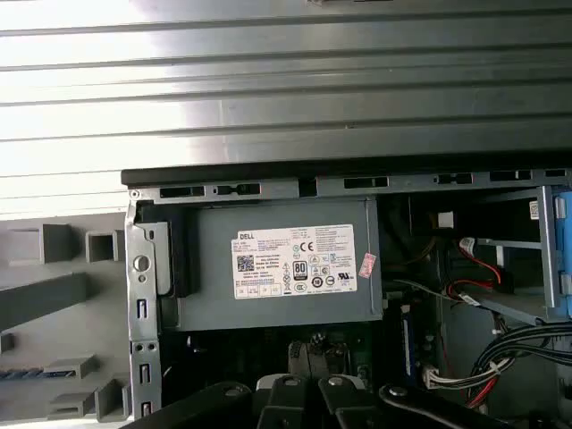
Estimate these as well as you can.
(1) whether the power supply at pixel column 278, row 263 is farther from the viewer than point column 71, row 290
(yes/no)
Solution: no
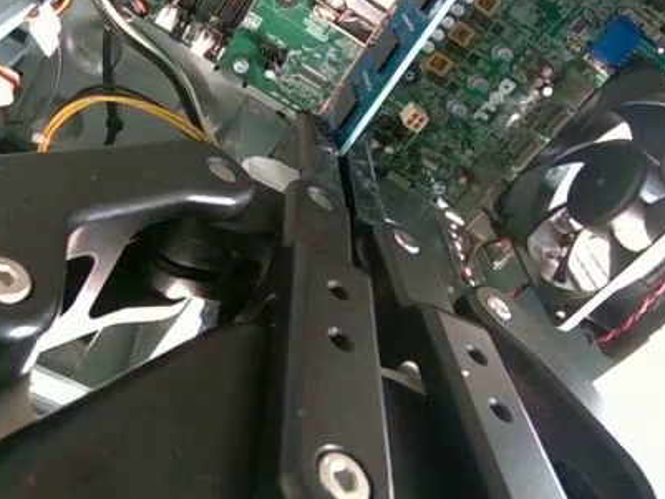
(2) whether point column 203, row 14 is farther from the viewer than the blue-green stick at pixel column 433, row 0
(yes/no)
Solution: yes
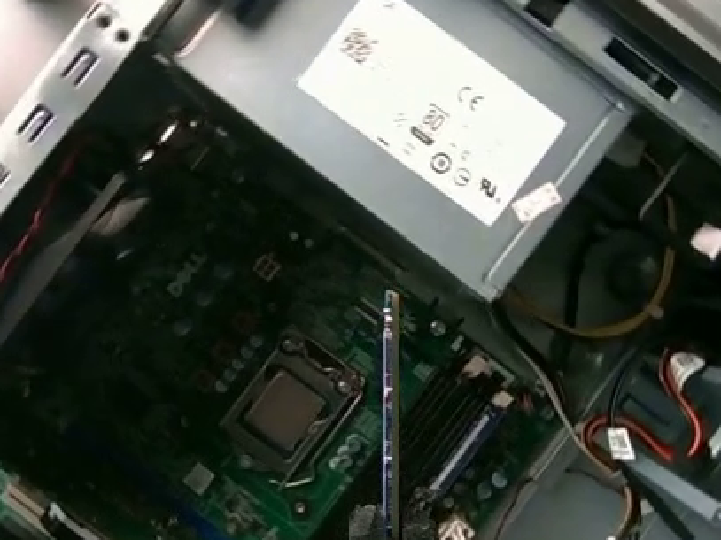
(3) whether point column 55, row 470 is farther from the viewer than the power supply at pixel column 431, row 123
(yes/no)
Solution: yes
